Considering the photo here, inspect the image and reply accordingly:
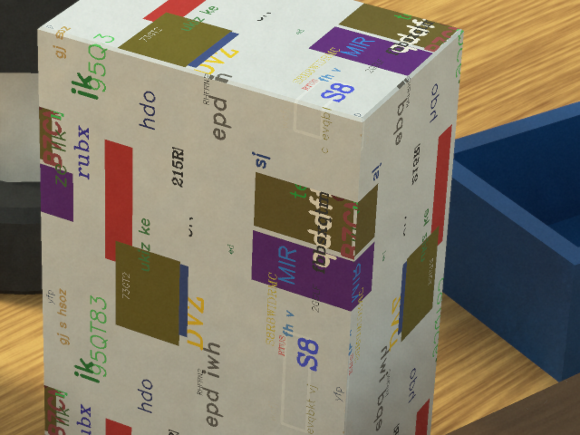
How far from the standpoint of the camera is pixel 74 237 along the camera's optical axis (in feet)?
2.290

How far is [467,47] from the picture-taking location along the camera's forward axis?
3.306 feet

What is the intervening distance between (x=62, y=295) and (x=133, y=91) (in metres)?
0.079

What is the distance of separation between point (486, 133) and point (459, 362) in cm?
8.9

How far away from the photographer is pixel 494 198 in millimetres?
809

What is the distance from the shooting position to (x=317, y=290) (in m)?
0.663

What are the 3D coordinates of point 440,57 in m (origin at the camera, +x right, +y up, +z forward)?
(0.042, 0.044, 0.668)

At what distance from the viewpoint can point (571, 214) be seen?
884 mm

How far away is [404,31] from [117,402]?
0.471 ft

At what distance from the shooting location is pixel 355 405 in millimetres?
684

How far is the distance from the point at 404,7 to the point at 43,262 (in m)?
0.367

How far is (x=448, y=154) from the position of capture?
0.695m

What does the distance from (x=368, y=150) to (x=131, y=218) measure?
0.082 metres

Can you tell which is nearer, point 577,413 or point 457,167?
point 577,413

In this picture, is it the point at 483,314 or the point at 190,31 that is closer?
the point at 190,31

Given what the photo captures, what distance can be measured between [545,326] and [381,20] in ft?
0.524

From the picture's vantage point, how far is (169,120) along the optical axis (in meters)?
0.661

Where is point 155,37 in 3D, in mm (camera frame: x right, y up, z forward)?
(-37, 50, 666)

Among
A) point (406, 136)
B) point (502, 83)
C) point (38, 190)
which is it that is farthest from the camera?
point (502, 83)

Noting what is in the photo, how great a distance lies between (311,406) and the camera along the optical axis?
683mm

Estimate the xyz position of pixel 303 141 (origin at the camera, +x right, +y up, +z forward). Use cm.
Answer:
(0.4, 2.0, 64.2)

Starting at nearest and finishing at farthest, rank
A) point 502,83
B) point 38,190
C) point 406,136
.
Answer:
1. point 406,136
2. point 38,190
3. point 502,83
